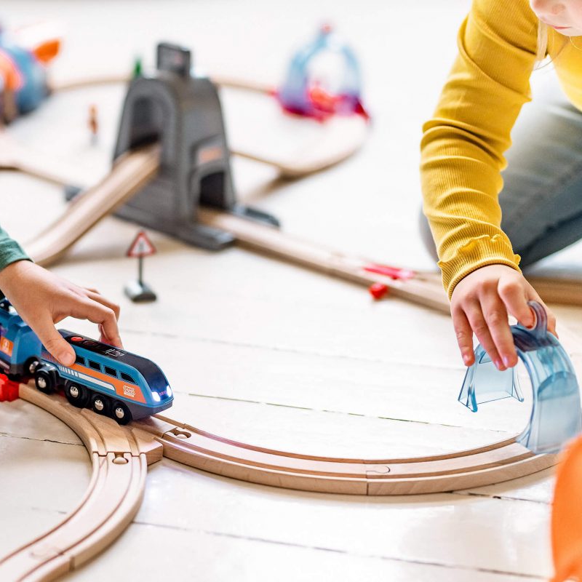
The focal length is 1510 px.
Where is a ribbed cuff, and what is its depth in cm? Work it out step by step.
Position in the image: (477, 259)
Edges: (442, 274), (511, 244)
Size in the image = sqrt((511 - 442)**2 + (274 - 244)**2) = 75 px
Real size ~ 6.4 cm
Depth = focal length * real size / size in the image = 1510 * 6.4 / 75 = 128.9 cm
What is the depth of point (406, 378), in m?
1.519
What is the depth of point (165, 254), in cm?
179.0
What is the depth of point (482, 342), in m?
1.278
